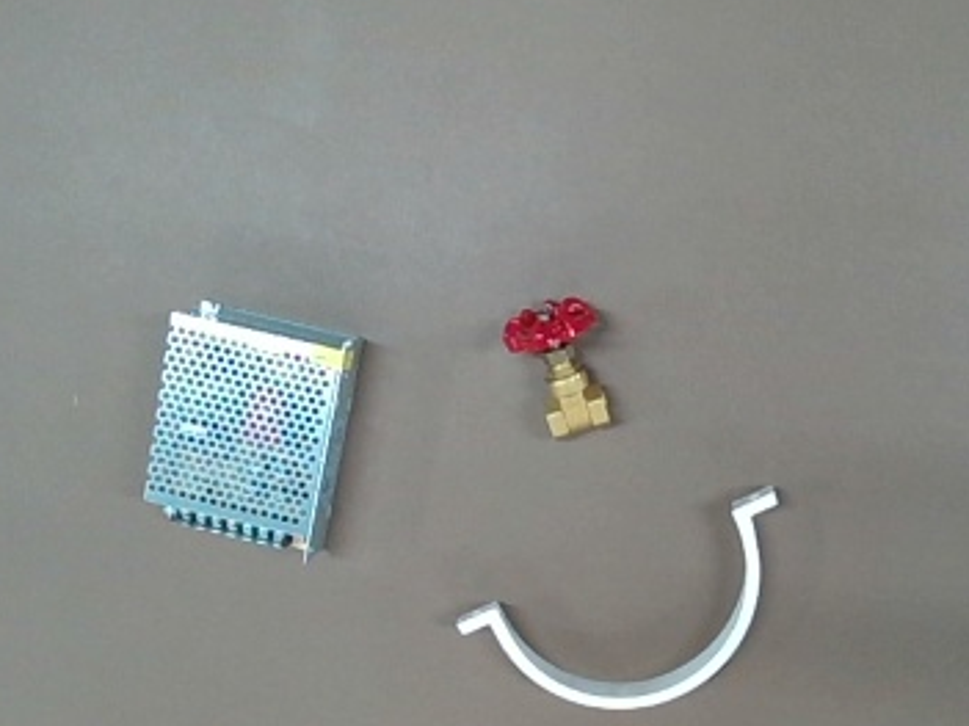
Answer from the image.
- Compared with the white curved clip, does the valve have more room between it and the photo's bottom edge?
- Yes.
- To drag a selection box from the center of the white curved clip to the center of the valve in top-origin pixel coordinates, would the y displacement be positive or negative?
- Negative.
